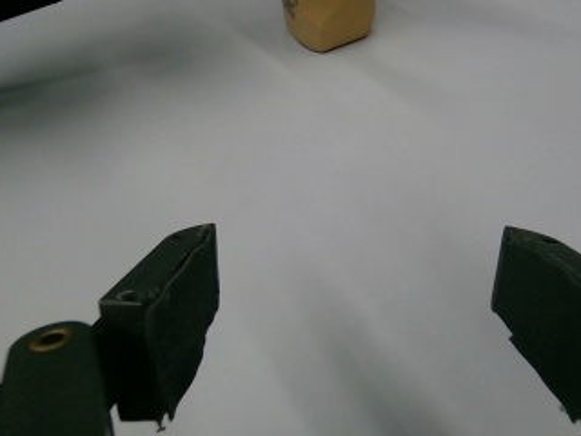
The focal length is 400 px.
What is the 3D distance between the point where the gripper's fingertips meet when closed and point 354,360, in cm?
8.0

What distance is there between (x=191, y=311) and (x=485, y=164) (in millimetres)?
192

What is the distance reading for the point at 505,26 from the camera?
0.287 meters

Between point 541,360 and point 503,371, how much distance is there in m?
0.084

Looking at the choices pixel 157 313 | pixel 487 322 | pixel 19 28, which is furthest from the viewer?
pixel 19 28

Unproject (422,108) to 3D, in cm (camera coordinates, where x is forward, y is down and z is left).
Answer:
(25.4, -7.2, -8.7)

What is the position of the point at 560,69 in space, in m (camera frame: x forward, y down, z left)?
(0.245, -0.097, -0.177)

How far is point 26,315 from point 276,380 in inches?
5.83

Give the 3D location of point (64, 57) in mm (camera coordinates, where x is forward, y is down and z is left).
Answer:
(413, -163, 228)

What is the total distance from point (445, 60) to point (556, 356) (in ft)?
0.833

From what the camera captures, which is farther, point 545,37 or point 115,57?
point 115,57

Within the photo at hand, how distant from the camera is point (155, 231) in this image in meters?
0.241

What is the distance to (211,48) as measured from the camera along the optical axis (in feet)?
1.187

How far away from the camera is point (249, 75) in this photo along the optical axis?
32.2 centimetres

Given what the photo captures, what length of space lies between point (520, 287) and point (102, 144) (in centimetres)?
30.2

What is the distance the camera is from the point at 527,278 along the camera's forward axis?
83 millimetres

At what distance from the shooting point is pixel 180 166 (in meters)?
0.272

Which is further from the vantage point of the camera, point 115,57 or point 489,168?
point 115,57

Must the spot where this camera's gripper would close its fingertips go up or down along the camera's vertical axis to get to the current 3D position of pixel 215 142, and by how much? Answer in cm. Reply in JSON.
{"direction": "up", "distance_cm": 5.9}

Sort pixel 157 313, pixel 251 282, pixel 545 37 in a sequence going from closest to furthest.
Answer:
1. pixel 157 313
2. pixel 251 282
3. pixel 545 37

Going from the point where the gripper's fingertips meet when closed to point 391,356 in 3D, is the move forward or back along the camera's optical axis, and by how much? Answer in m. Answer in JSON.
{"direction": "forward", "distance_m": 0.054}

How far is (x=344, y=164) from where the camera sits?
0.239 meters

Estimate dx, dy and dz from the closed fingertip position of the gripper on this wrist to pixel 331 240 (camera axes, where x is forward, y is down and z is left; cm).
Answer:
(9.7, 0.6, -0.5)

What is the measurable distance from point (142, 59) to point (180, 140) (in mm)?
141

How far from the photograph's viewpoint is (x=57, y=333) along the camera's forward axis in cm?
6.7

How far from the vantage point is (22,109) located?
36.2cm
